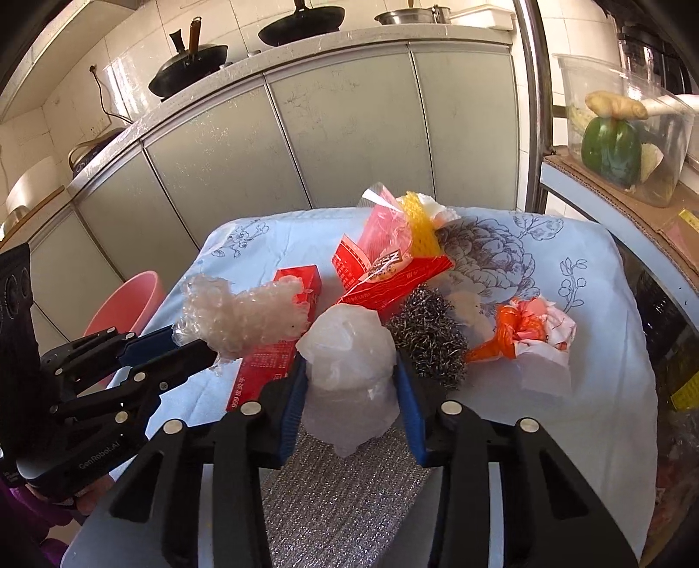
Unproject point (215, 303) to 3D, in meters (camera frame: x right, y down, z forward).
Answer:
(-0.066, 0.007, 0.121)

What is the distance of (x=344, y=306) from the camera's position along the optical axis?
4.75 inches

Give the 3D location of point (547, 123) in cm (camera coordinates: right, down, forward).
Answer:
(28.0, -23.4, 25.0)

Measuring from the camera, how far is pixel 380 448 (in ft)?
0.41

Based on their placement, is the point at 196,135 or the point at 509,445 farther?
the point at 196,135

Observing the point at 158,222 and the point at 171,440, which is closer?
the point at 171,440

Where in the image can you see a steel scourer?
[426, 337]

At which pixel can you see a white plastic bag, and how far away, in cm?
(350, 345), 10.4 cm

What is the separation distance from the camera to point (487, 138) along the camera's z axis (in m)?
0.71

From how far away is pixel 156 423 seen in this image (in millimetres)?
176

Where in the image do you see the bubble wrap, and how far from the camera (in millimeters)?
(245, 315), 130 millimeters

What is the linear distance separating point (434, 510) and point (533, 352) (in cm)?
10.0

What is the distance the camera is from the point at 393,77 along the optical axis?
0.56 metres

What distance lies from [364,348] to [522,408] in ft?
0.38

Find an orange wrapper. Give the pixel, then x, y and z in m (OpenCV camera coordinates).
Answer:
(529, 328), at (0.101, 0.022, 0.126)

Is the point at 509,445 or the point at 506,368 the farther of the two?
the point at 506,368

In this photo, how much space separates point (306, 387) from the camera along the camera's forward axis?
4.17 inches

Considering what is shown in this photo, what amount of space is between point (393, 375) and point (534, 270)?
0.17 meters

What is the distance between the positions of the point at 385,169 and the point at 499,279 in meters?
0.64

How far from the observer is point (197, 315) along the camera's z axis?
121 millimetres

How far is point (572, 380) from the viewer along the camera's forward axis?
4.91 inches

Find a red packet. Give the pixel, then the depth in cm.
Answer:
(385, 271), 16.4 cm
